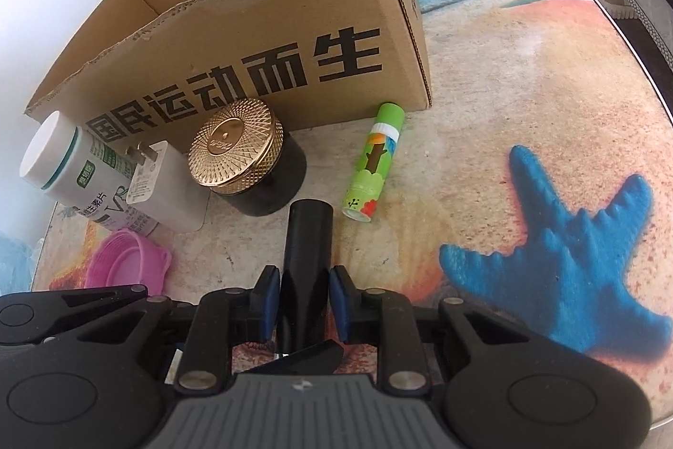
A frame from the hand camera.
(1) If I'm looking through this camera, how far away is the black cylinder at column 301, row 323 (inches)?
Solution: Roughly 5.1 in.
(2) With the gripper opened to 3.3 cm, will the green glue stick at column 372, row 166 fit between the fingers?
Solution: Yes.
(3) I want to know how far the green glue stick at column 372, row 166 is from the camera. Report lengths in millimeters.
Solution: 175 mm from the camera.
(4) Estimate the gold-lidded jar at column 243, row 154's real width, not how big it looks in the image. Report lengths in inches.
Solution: Close to 2.0 in.
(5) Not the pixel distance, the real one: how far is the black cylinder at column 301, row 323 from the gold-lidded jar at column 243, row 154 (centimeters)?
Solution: That's roughly 8.9 cm.
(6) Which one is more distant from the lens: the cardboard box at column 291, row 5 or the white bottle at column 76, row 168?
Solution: I'd go with the white bottle.
